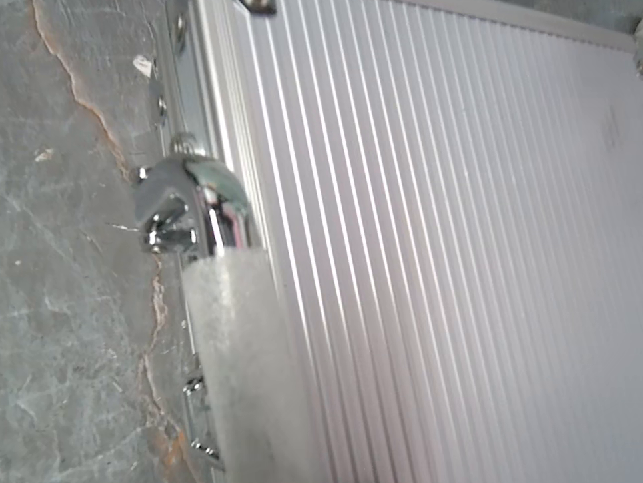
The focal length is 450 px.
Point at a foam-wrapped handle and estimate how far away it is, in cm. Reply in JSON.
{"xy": [257, 399], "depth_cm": 7.6}
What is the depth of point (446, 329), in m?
0.114
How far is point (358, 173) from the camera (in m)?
0.109
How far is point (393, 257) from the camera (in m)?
0.110
